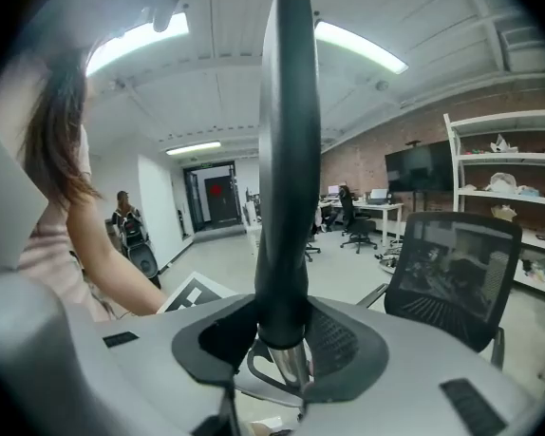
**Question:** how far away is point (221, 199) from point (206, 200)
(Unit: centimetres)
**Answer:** I get 61.1 cm.

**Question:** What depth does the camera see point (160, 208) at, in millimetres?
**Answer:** The camera is 3158 mm from point (160, 208).

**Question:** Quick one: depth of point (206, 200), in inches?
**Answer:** It's roughly 209.9 in from the lens.

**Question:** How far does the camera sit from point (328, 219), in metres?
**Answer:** Close to 3.902 m.

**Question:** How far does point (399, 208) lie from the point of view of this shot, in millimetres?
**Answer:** It's 2276 mm away.

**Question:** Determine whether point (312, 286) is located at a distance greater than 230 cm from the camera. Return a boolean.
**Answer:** False

